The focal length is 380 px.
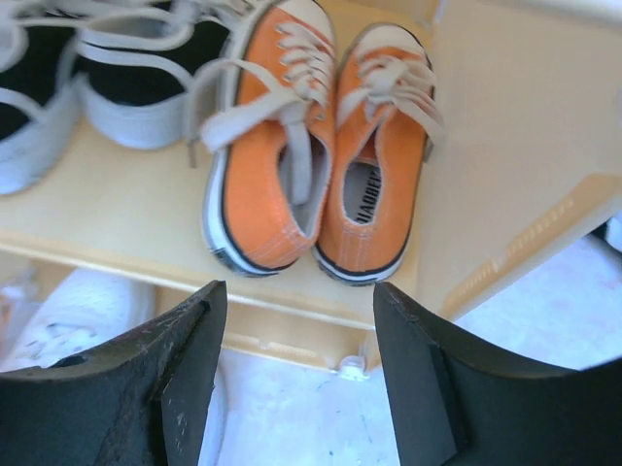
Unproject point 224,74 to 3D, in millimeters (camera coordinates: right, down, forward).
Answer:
(-60, -113, 263)

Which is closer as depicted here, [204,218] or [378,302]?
[378,302]

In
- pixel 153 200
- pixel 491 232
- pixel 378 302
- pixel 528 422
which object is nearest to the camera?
pixel 528 422

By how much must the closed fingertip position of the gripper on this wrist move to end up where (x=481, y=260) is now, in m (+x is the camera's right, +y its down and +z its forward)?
(0.082, -0.009, 0.024)

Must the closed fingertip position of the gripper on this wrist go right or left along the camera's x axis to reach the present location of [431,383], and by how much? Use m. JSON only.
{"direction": "right", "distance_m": 0.030}

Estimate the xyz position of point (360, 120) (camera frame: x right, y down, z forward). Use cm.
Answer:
(3.2, -7.5, 24.8)

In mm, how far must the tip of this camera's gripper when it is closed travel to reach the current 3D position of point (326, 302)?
95

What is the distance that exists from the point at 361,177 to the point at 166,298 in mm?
254

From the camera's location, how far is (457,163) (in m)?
0.235

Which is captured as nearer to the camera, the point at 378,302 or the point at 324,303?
the point at 378,302

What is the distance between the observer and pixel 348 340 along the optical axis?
386 mm

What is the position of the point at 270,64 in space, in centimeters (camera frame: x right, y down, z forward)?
(-2.8, -11.8, 26.1)

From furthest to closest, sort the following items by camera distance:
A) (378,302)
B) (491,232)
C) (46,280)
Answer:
1. (46,280)
2. (491,232)
3. (378,302)

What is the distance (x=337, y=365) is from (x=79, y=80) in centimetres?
32.1

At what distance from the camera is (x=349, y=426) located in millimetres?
351

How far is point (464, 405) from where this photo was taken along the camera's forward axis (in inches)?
2.62

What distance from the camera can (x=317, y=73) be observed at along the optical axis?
263mm

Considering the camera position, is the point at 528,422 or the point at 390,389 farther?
the point at 390,389

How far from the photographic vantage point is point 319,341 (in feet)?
1.257

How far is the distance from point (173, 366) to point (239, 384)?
296mm

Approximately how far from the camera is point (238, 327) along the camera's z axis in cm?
38.2

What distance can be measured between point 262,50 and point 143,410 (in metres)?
0.257

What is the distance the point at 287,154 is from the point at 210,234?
0.212ft

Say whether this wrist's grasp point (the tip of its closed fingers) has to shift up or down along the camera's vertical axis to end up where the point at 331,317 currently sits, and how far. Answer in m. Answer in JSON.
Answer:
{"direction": "down", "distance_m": 0.031}

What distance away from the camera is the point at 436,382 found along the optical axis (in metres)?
0.079

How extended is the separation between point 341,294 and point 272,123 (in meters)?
0.114

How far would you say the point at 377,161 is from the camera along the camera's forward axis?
0.793 ft
